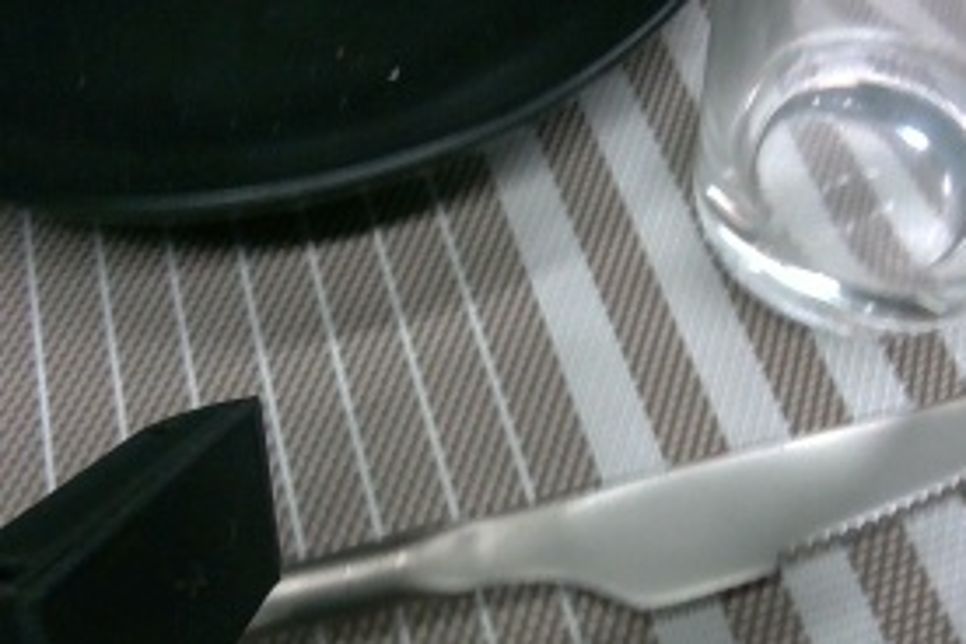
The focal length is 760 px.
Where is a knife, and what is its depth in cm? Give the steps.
Pixel: (673, 519)
Edges: (679, 468), (710, 594)
Apparent size = √((710 − 679)² + (594 − 468)²) = 130 px
Actual size ≈ 2.1 cm
Distance from the camera = focal length × actual size ÷ apparent size = 760 × 2.1 ÷ 130 = 12.3 cm
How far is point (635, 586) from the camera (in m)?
0.120
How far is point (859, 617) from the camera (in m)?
0.122
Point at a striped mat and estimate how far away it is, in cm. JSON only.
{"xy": [533, 337], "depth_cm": 13.9}
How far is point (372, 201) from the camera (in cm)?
14.9
